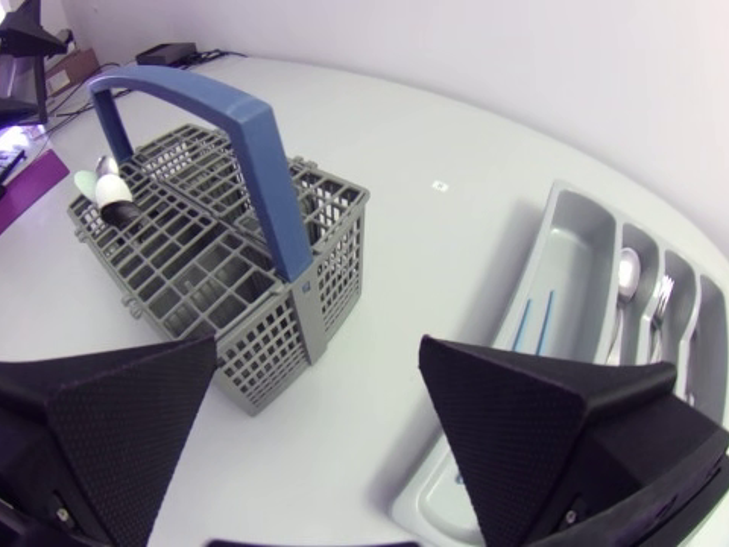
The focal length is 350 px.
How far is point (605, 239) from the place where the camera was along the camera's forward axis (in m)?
0.310

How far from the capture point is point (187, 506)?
189mm

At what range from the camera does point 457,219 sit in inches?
14.64

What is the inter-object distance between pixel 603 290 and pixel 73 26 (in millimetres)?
2845

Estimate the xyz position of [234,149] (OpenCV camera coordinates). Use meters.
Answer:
(-0.049, -0.047, 0.119)

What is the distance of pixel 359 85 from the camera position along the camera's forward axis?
0.596 meters

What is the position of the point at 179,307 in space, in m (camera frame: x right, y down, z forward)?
(-0.094, 0.019, 0.158)

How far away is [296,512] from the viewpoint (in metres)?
0.197

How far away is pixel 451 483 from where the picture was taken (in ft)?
0.687

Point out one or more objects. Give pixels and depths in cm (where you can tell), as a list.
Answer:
- organizer (579,304): 30.0 cm
- spoon (628,274)
- basket (214,260): 18.6 cm
- fork (664,298)

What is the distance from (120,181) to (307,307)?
0.160 meters

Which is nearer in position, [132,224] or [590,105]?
[132,224]

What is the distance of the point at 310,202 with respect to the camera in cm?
21.7

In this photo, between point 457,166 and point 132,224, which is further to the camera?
point 457,166

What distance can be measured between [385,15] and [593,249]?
54.0 cm

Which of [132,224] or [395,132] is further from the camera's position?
[395,132]

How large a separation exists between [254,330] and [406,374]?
138mm

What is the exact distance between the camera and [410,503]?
0.580ft
